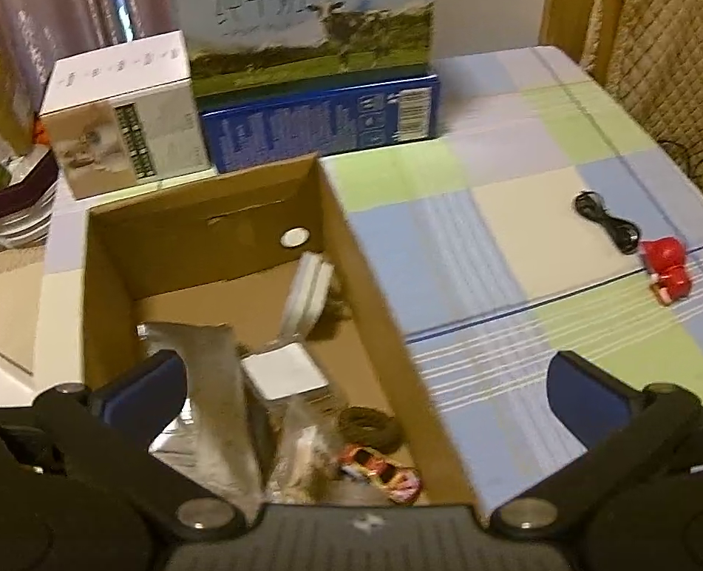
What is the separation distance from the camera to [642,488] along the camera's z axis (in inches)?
2.46

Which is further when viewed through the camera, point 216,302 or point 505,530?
point 216,302

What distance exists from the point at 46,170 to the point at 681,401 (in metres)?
1.247

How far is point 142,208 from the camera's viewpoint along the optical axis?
44.5 centimetres

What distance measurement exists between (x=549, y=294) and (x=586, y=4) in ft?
1.834

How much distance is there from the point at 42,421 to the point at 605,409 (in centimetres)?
10.8

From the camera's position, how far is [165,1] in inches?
54.40

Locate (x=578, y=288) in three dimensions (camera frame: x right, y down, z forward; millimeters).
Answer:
(229, 7, 526)

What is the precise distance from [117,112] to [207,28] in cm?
14.2

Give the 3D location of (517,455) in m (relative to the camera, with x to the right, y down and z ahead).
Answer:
(0.134, 0.143, 0.427)

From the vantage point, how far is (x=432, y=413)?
0.326 metres

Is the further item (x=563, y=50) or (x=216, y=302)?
(x=563, y=50)

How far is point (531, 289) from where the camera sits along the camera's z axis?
52.9 cm

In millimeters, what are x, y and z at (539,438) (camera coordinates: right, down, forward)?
(156, 132, 434)

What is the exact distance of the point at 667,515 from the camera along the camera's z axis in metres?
0.056

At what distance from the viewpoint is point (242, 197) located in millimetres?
468

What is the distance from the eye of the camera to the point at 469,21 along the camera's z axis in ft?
3.593

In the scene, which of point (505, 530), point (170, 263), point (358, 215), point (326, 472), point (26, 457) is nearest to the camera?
point (505, 530)

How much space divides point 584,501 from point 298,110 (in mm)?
587

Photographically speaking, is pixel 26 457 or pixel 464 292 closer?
pixel 26 457

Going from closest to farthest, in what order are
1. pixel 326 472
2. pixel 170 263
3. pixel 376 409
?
pixel 326 472, pixel 376 409, pixel 170 263

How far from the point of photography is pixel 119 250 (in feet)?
1.549

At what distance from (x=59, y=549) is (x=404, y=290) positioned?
1.616ft
